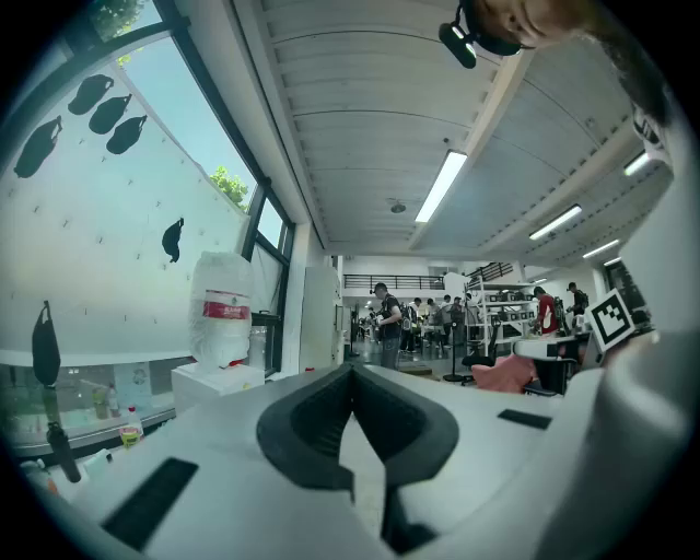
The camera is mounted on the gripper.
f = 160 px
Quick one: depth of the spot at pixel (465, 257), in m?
3.4 m
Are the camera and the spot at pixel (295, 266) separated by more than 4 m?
nope
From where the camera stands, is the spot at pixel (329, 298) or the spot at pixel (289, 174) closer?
the spot at pixel (289, 174)
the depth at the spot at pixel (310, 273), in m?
2.3 m
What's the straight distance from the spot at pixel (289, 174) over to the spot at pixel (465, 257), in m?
4.0 m
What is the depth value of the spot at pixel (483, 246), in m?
3.3 m
